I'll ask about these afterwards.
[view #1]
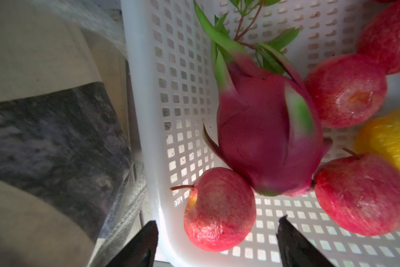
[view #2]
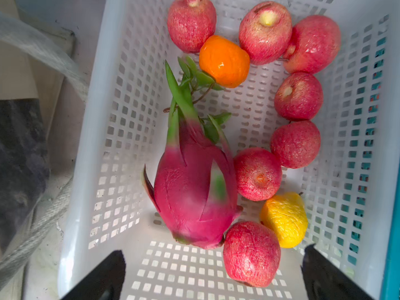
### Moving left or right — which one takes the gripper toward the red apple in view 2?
Right.

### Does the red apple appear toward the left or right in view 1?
Right.

